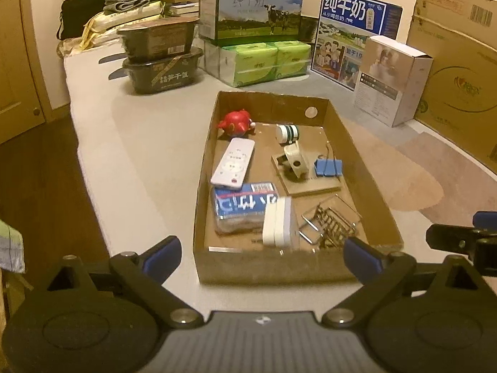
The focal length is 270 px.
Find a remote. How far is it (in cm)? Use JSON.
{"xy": [229, 175], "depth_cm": 33.2}
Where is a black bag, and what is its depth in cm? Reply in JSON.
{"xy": [82, 7], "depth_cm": 95.6}
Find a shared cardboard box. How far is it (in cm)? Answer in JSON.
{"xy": [471, 68], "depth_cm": 44.8}
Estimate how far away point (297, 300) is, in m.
0.258
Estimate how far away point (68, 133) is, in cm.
125.6
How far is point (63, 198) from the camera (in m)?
0.920
